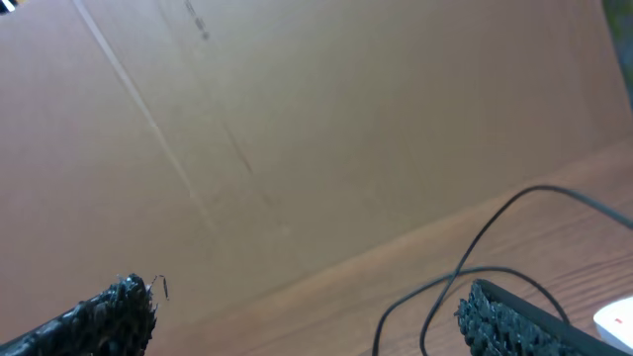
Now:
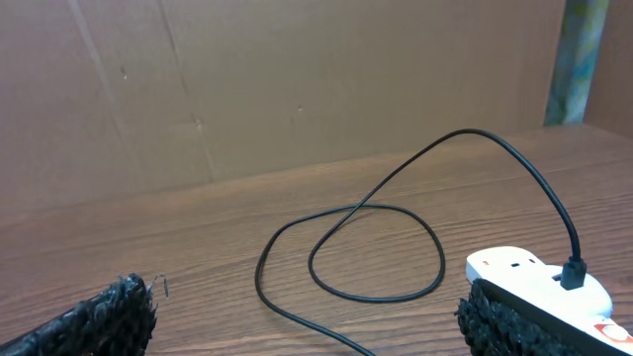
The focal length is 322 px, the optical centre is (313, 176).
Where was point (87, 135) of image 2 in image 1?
[199, 260]
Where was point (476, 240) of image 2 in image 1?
[600, 291]
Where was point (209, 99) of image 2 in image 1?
[288, 204]
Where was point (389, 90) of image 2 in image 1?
[448, 148]
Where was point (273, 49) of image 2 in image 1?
[332, 147]
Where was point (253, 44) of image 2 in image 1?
[314, 149]
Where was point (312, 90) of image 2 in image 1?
[375, 170]
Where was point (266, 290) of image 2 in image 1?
out of view
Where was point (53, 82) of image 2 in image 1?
[170, 224]
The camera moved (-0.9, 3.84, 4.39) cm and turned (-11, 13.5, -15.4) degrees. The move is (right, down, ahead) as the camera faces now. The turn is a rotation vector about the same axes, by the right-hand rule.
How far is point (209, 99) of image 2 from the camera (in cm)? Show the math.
Match in image 1: (288, 204)
Lens distortion: small
Corrected for the turn = (288, 204) rotated by (11, -13.5, 15.4) degrees = (211, 124)
Disparity in y = 124 - 99 = 25 px
Pixels from centre = 124 - 176 = -52 px
Depth = (focal length × move down - pixels from centre × move ahead) / disparity = (322 × 3.84 - (-52) × 4.39) / 25 = (1236.48 - (-228.28)) / 25 = 1464.76 / 25 = 58.6 cm
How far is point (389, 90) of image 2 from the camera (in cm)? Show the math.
Match in image 1: (448, 148)
Lens distortion: small
Corrected for the turn = (448, 148) rotated by (11, -13.5, 15.4) degrees = (379, 115)
Disparity in y = 115 - 90 = 25 px
Pixels from centre = 115 - 176 = -61 px
Depth = (focal length × move down - pixels from centre × move ahead) / disparity = (322 × 3.84 - (-61) × 4.39) / 25 = (1236.48 - (-267.79)) / 25 = 1504.27 / 25 = 60.2 cm
